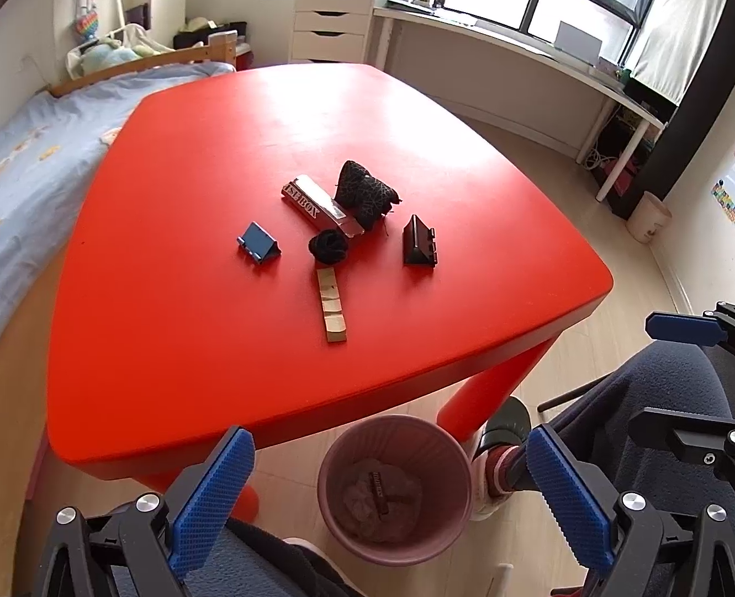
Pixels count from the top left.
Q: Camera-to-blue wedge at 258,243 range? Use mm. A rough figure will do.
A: 238 millimetres
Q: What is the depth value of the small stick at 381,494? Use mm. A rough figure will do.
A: 533 millimetres
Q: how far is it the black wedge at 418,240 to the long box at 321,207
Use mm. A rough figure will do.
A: 82 millimetres
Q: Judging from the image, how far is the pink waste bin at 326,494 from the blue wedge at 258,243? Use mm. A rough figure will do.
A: 317 millimetres
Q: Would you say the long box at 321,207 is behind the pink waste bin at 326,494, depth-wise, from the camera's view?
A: No
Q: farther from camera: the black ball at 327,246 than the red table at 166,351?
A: Yes
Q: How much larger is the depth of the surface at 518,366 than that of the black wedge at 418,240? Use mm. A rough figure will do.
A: 174 millimetres
